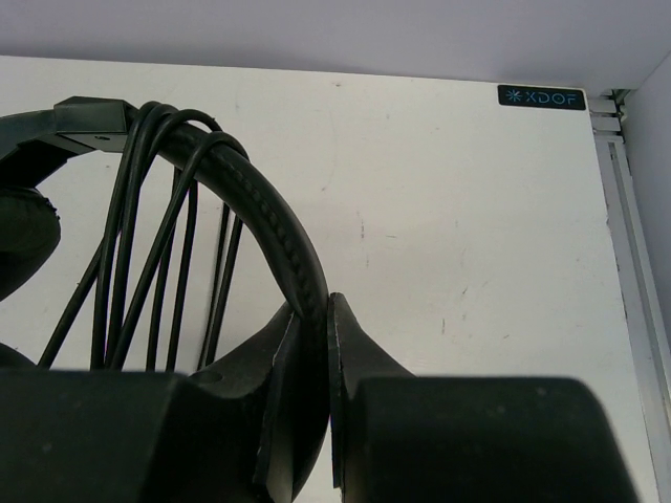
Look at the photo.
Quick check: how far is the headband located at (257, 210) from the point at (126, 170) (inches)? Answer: ~1.5 in
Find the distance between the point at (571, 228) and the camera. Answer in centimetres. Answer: ~45.7 cm
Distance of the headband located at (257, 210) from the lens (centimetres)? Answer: ~11.7 cm
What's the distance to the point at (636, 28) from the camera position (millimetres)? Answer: ~457 mm
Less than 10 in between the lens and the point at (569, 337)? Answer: No
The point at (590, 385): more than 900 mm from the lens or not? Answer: No
